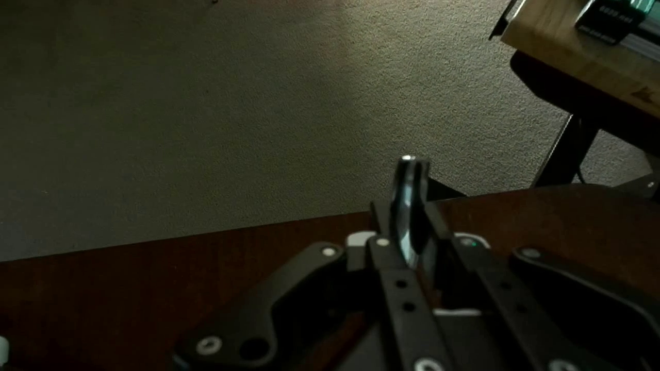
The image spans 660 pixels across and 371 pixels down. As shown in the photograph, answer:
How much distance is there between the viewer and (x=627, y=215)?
0.327 m

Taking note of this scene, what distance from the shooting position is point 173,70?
1276 mm

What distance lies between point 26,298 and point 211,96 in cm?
100.3

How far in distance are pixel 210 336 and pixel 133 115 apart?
4.395ft

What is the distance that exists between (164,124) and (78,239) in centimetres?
43.6

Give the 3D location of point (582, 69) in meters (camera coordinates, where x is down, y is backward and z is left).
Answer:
(-0.106, -0.340, -0.225)

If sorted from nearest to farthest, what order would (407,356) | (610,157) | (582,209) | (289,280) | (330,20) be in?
(407,356), (289,280), (582,209), (610,157), (330,20)

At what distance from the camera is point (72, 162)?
3.954 feet

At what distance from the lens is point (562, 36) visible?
0.332 metres

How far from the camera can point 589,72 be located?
33.9 cm

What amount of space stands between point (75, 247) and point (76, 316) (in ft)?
3.248

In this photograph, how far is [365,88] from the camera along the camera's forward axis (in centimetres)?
123.7

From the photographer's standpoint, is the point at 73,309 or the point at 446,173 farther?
the point at 446,173

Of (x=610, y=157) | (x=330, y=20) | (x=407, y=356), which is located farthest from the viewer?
(x=330, y=20)

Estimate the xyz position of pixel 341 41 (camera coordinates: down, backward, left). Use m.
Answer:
(-0.493, -1.285, -0.031)

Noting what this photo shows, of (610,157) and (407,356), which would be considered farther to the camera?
(610,157)

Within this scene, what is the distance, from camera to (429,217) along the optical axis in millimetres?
149

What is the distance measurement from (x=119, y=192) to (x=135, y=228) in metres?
0.129

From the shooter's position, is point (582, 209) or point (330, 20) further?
point (330, 20)

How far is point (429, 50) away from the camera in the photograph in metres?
1.262

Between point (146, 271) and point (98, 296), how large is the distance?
45mm

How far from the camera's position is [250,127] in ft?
3.998

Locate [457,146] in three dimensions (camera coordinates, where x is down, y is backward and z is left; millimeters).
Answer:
(-125, -1173, -388)
